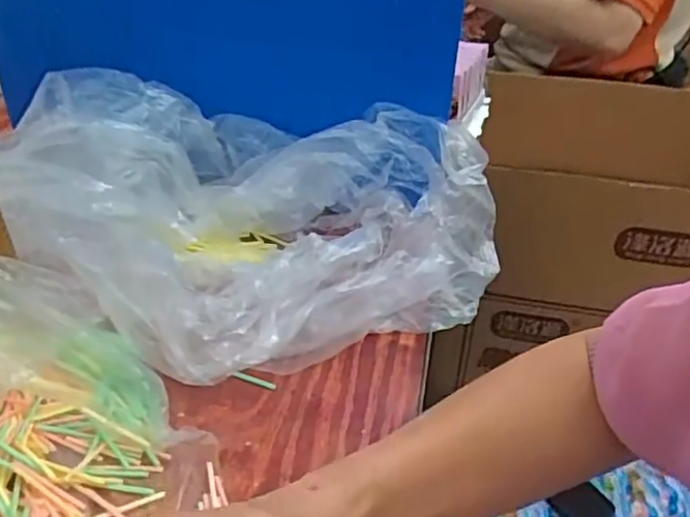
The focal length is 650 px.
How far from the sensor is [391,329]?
61.1 cm

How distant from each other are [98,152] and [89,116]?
4.0cm

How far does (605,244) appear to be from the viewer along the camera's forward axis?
0.877 metres

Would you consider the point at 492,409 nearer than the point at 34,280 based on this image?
Yes

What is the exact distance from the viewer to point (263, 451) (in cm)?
50.2

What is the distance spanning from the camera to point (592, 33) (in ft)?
3.875

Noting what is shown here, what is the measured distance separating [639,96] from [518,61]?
0.288m

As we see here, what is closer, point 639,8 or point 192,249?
point 192,249

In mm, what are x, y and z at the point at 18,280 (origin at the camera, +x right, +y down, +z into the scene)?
(-263, 18, 514)

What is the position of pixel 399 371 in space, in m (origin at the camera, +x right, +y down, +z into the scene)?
(0.048, 0.100, 0.573)

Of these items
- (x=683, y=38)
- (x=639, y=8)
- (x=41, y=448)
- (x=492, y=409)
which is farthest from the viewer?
(x=683, y=38)

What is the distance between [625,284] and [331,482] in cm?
71.4

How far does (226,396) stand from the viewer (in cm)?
53.8

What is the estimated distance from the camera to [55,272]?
53.6cm

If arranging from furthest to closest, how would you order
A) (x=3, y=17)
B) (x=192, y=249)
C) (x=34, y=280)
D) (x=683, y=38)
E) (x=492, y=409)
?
1. (x=683, y=38)
2. (x=3, y=17)
3. (x=192, y=249)
4. (x=34, y=280)
5. (x=492, y=409)

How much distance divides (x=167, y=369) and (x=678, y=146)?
927 mm

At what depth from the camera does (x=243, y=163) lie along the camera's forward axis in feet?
2.394

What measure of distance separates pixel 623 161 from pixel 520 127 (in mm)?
180

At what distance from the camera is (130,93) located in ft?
2.183

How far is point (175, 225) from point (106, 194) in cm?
9.4

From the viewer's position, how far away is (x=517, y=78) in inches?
43.00

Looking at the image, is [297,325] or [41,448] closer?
[41,448]

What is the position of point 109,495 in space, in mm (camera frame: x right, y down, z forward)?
(-168, 169, 457)
